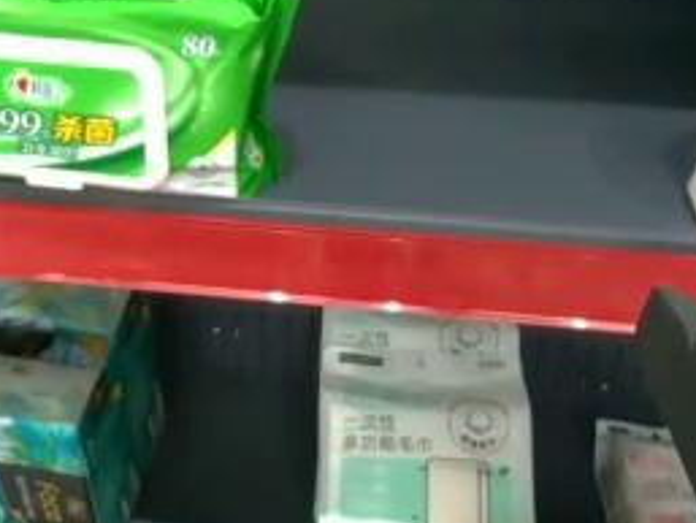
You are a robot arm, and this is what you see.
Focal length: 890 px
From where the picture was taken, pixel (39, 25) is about 38 centimetres away.
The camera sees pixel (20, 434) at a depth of 59 centimetres.
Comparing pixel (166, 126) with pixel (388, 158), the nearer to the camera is pixel (166, 126).
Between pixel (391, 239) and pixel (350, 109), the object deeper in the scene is pixel (350, 109).
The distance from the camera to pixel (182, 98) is 40 centimetres.
